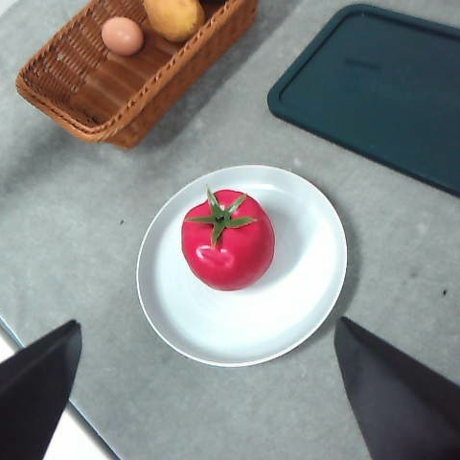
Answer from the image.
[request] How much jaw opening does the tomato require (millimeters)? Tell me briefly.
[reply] Around 75 mm, I'd say.
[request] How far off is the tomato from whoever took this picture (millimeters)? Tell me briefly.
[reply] The tomato sits about 333 mm away.
